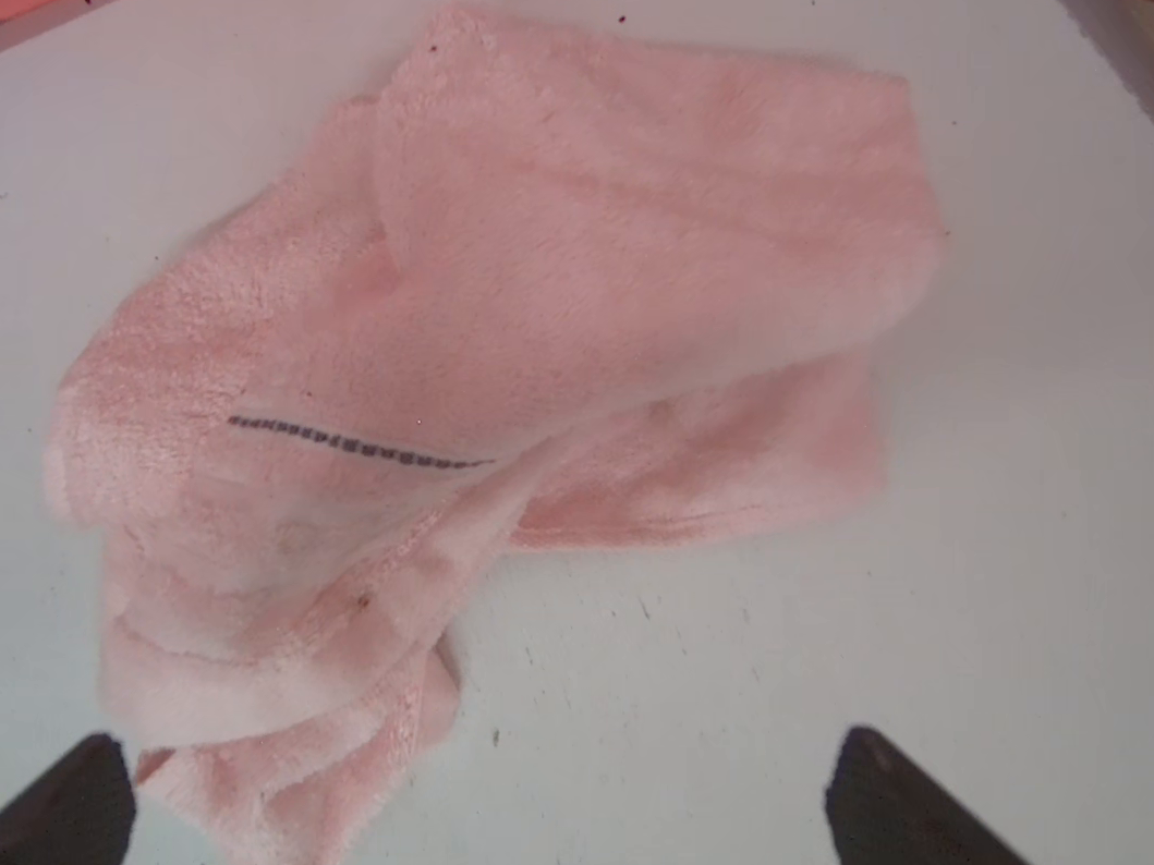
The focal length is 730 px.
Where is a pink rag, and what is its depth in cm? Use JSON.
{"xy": [493, 292], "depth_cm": 14.7}
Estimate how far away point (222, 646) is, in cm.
15.3
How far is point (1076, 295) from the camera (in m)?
0.21
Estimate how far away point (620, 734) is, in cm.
19.6
